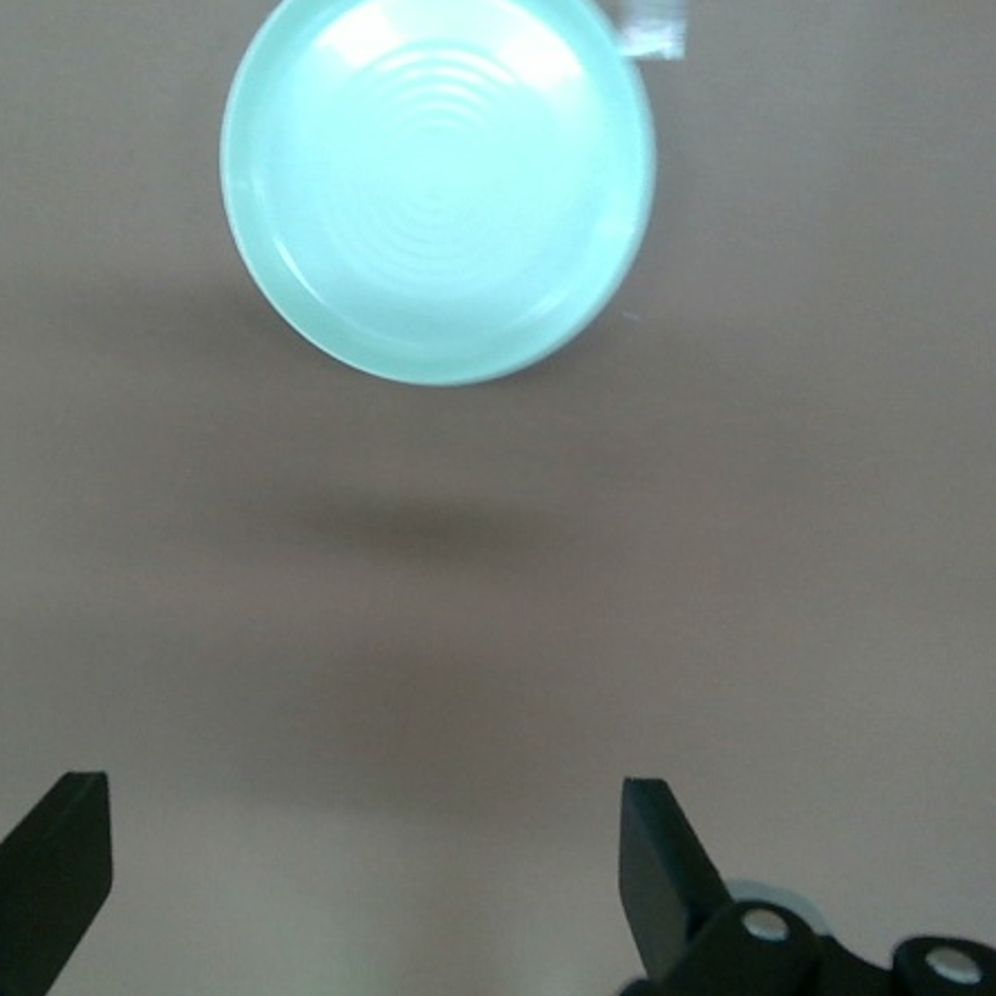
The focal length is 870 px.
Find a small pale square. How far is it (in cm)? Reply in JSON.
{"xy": [656, 19], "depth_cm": 36.5}
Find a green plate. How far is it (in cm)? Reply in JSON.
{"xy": [439, 157], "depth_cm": 38.3}
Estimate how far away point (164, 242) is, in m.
0.400
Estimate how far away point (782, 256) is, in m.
0.397
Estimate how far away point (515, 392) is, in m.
0.421
